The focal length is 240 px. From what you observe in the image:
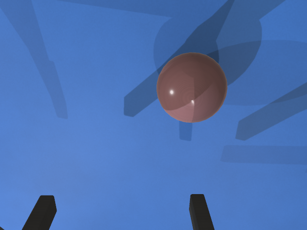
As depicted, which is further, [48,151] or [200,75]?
[48,151]

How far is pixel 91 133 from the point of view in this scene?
14.7 centimetres

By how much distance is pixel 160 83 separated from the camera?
10.5 cm

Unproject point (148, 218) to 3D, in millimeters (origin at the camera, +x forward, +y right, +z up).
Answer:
(165, -3, -70)

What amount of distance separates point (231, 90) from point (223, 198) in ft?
0.226

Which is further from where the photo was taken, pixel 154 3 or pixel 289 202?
pixel 289 202

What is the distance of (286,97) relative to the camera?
0.124 meters

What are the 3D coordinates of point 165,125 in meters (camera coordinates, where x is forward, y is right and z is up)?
(0.139, 0.007, -0.006)

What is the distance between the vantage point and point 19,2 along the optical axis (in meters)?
0.125

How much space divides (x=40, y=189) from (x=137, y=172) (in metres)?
0.073

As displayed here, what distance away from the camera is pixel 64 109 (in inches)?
5.68

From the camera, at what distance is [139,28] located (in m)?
0.122

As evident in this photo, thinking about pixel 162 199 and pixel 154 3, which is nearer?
pixel 154 3

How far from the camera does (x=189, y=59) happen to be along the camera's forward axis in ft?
0.331

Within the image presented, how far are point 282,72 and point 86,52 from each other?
100 millimetres

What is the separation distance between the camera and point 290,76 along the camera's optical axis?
0.120m

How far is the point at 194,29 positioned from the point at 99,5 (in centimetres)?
4.8
